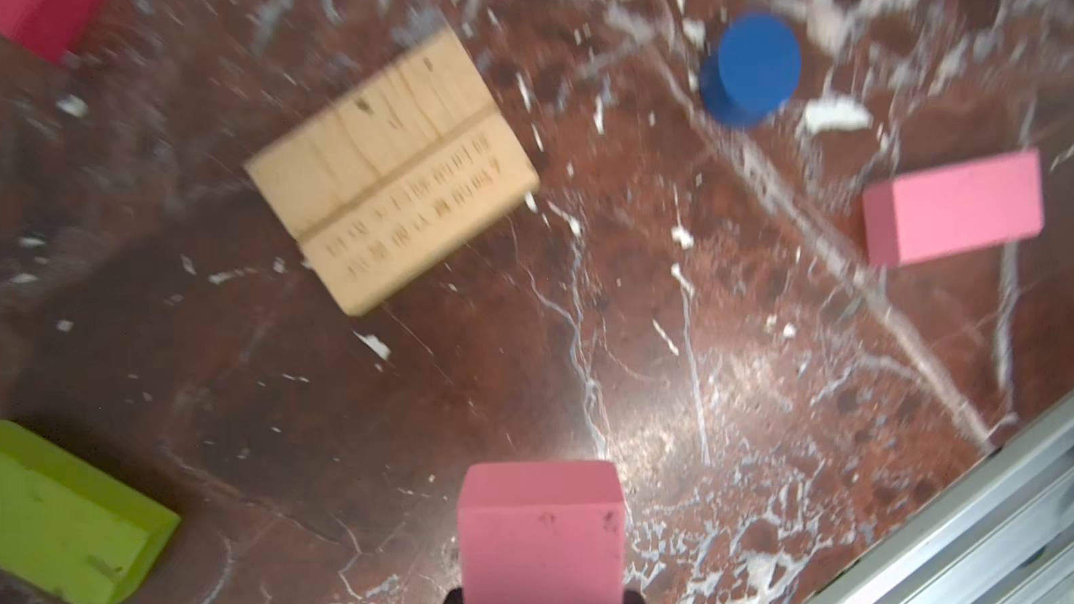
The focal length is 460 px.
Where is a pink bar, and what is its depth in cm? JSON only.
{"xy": [966, 206], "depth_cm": 16.7}
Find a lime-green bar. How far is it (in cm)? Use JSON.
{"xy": [61, 552], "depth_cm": 14.1}
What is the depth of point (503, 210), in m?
0.155
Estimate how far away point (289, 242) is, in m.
0.154
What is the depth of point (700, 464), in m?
0.180
